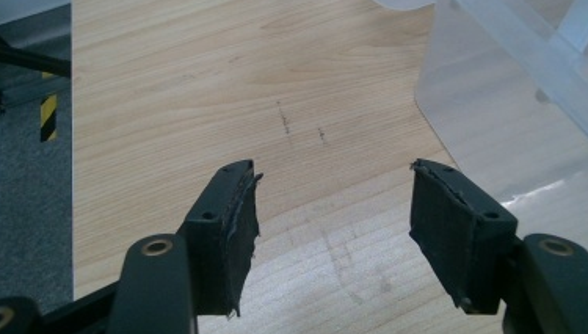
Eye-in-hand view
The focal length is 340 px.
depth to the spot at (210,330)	18.0cm
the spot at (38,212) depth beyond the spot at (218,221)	85.7cm
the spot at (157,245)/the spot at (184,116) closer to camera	the spot at (157,245)
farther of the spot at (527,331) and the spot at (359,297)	the spot at (359,297)
